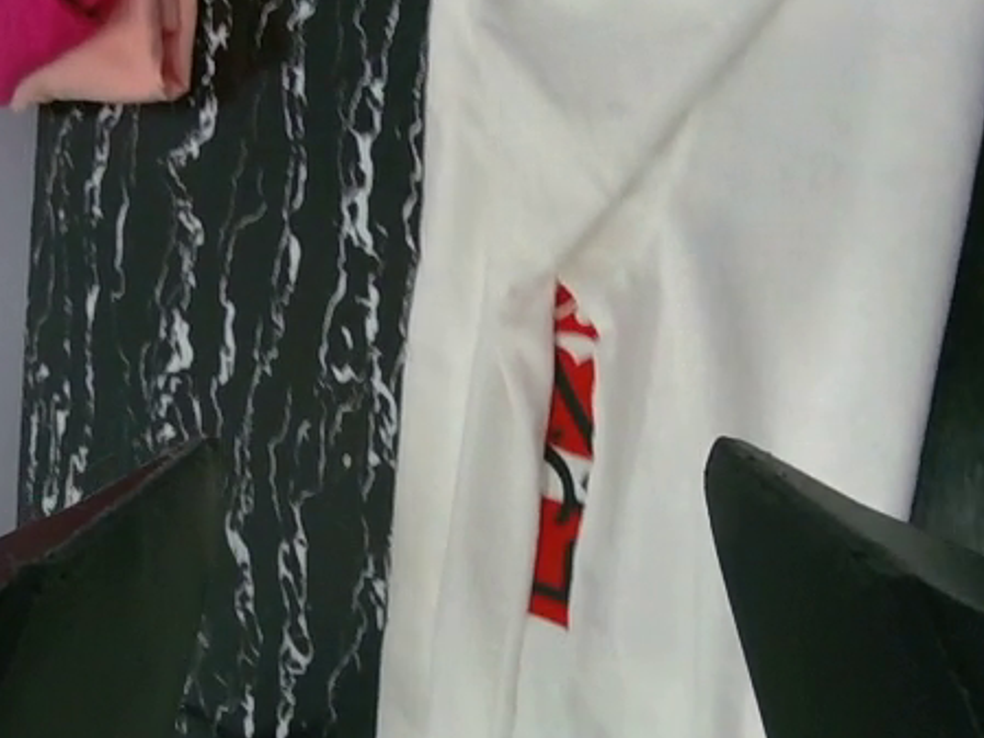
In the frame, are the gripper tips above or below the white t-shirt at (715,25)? below
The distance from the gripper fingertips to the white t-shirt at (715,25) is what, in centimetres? roughly 24.2 centimetres
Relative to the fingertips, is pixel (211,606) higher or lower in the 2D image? lower
